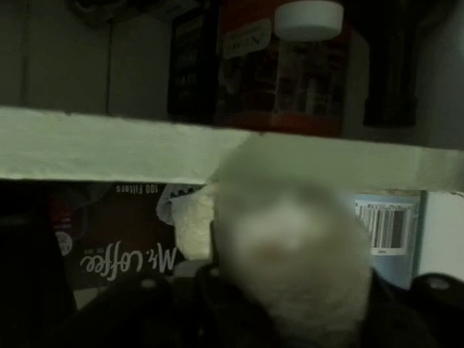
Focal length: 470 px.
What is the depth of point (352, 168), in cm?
21.2
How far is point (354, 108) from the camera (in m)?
0.376
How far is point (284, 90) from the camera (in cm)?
35.2
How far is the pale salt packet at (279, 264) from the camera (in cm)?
12.2
